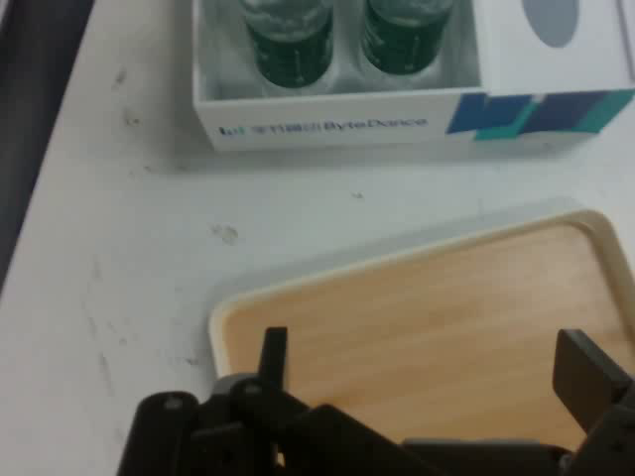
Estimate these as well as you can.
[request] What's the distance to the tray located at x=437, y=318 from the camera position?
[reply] 0.437m
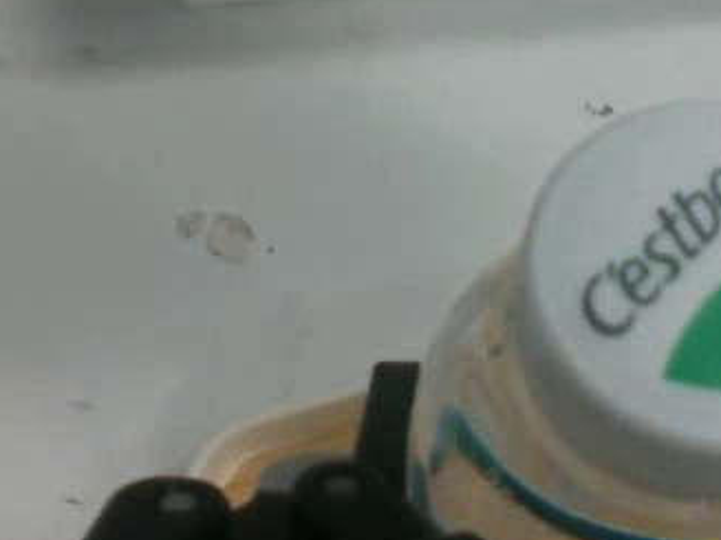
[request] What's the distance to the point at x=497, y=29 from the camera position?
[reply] 0.358m
